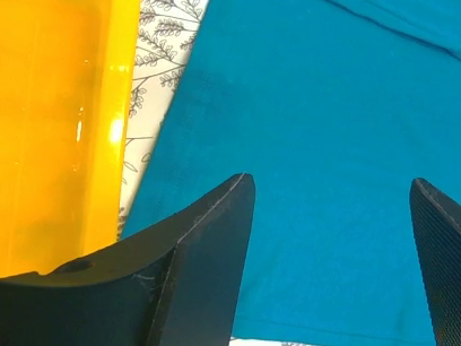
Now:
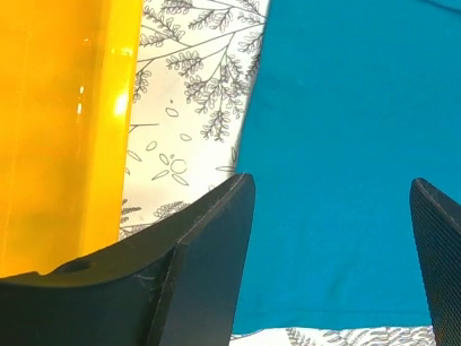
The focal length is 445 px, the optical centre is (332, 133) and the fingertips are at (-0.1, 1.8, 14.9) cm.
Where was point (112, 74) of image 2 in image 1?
[110, 89]
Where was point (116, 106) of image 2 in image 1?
[114, 120]
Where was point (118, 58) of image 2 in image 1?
[115, 75]
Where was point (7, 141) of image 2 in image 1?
[13, 154]
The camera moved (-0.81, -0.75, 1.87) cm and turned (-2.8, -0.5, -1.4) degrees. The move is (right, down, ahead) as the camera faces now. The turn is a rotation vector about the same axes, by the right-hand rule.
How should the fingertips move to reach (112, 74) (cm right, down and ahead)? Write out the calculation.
Same point in image 1: (110, 89)
Lens distortion: small
Without the rotation = (110, 89) rotated by (2.8, 0.5, 1.4) degrees = (115, 62)
Parallax in y = 62 - 74 = -12 px
Pixels from centre = 62 - 133 = -71 px
Depth = (focal length * move down - pixels from centre * move ahead) / parallax = (445 * (-0.75) - (-71) * 1.87) / (-12) = (-333.75 - (-132.77)) / (-12) = -200.98 / (-12) = 16.7 cm
Right of the camera = (x - centre x) * depth / focal length = (112 - 332) * 16.7 / 445 = -8.3 cm
Down from the camera = (y - centre y) * depth / focal length = (74 - 133) * 16.7 / 445 = -2.2 cm
From the fingertips = (right, down, depth) - fingertips = (-8.3, -2.2, 16.7) - (-0.1, 1.8, 14.9) = (-8.2, -4.0, 1.8) cm
Between the fingers? no
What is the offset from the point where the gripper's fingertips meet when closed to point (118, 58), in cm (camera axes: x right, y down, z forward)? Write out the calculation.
Same point in image 1: (115, 75)
Lens distortion: small
Without the rotation = (115, 75) rotated by (2.8, 0.5, 1.4) degrees = (120, 48)
Parallax in y = 48 - 58 = -10 px
Pixels from centre = 48 - 133 = -85 px
Depth = (focal length * move down - pixels from centre * move ahead) / parallax = (445 * (-0.75) - (-85) * 1.87) / (-10) = (-333.75 - (-158.95)) / (-10) = -174.8 / (-10) = 17.5 cm
Right of the camera = (x - centre x) * depth / focal length = (118 - 332) * 17.5 / 445 = -8.4 cm
Down from the camera = (y - centre y) * depth / focal length = (58 - 133) * 17.5 / 445 = -2.9 cm
From the fingertips = (right, down, depth) - fingertips = (-8.4, -2.9, 17.5) - (-0.1, 1.8, 14.9) = (-8.3, -4.7, 2.6) cm
Between the fingers? no
